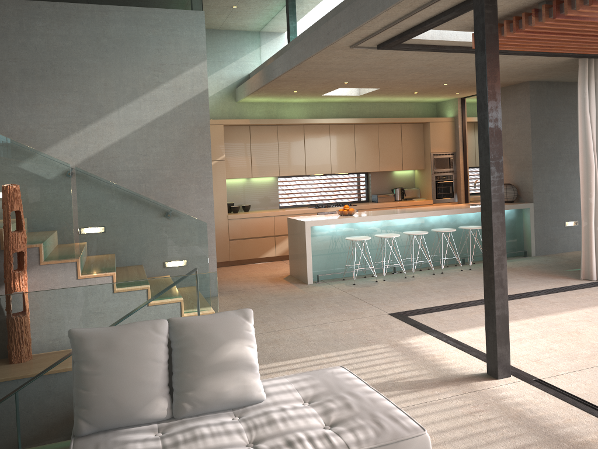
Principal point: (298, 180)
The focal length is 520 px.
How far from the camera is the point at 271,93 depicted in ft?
28.9

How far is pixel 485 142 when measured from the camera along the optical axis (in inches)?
152

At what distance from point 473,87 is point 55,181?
23.0 feet

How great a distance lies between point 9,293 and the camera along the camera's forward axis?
15.3 ft

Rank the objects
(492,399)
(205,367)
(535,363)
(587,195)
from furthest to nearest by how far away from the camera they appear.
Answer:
(587,195) > (535,363) > (492,399) > (205,367)

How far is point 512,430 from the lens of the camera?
10.2 feet

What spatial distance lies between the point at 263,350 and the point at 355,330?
1.01 metres

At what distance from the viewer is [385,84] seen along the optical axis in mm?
8349

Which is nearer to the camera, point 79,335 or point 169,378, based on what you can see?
point 79,335

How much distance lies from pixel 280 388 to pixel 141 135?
4.46 meters

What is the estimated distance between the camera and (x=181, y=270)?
17.9 feet

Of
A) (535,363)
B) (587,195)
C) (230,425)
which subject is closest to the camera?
(230,425)

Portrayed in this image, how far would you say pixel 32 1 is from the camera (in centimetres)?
615

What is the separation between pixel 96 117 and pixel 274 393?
4.67 metres

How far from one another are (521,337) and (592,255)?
2.71 meters

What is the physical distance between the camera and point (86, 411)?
248 cm

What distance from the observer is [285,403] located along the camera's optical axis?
2.77m

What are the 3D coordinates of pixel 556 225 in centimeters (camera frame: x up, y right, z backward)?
(-77, 444, -888)

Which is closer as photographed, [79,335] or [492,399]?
[79,335]

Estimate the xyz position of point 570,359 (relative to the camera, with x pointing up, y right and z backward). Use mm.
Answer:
(-1461, 2221, -4225)

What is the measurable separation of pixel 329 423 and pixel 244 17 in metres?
7.59

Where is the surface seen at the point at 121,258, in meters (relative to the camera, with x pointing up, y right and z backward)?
(-0.79, -1.80, -5.24)

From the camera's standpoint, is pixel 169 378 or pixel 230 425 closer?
pixel 230 425
